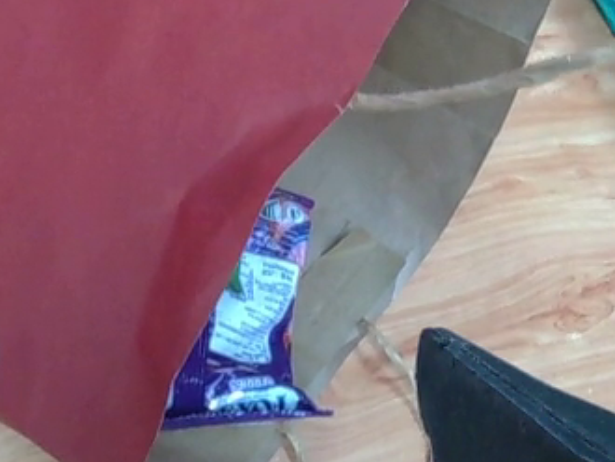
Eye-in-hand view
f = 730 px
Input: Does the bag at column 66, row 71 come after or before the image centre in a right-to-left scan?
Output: After.
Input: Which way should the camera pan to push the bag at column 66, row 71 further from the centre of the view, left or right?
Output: Right.
